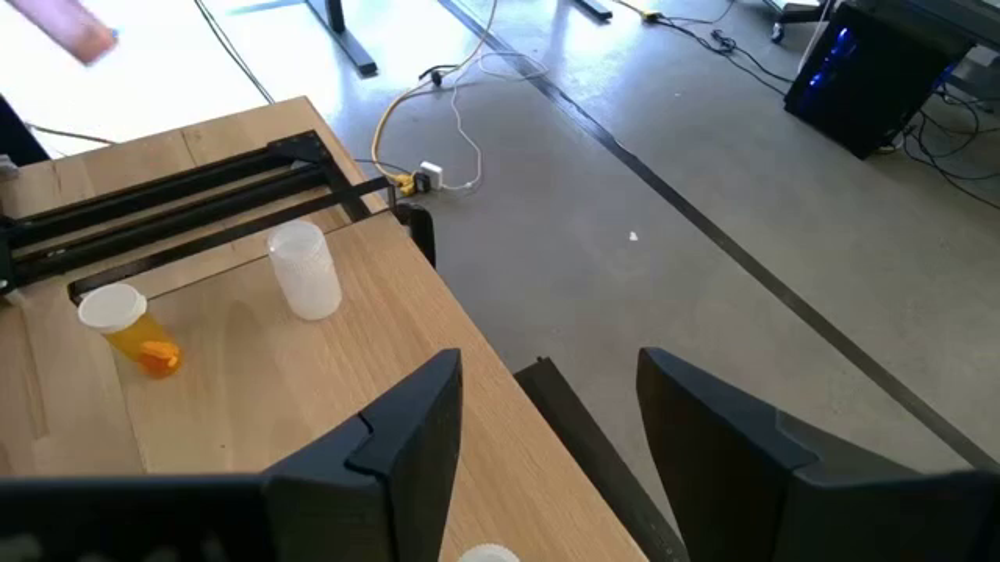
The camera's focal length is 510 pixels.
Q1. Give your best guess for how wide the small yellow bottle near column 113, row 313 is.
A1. Approximately 2.5 centimetres.

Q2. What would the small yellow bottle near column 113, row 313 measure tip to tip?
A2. Approximately 6.2 centimetres.

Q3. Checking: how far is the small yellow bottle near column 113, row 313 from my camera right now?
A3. Approximately 25.1 centimetres.

